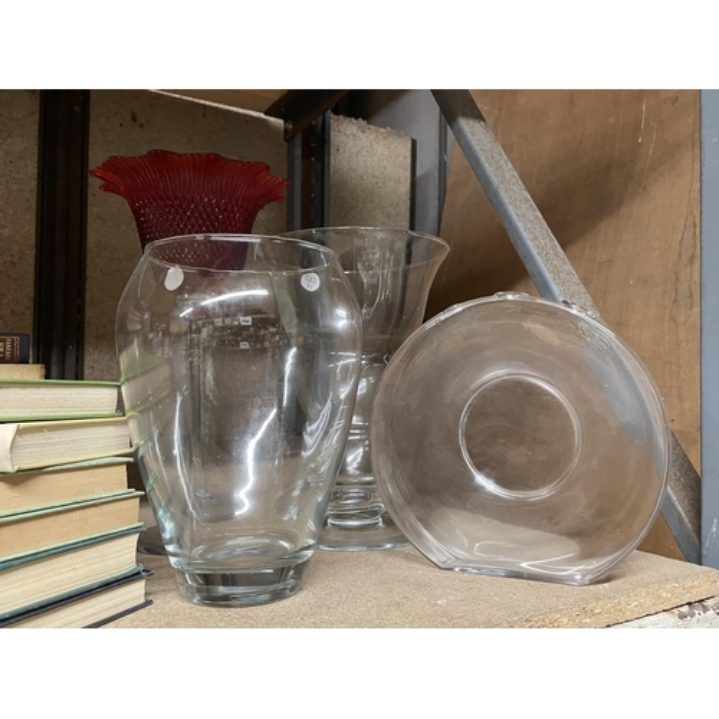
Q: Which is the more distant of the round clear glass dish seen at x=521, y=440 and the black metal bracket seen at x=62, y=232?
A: the black metal bracket
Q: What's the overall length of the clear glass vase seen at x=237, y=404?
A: 26.0 cm
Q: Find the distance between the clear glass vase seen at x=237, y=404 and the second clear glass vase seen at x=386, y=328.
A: 25.0 cm
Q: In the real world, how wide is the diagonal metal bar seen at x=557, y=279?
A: 3.8 cm
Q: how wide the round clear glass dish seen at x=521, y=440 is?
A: 24.0 cm
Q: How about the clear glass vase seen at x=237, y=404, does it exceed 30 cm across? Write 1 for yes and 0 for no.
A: 0
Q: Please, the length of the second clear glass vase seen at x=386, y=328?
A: 29.1 cm
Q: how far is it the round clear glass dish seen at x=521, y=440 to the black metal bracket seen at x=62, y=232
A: 66.1 cm
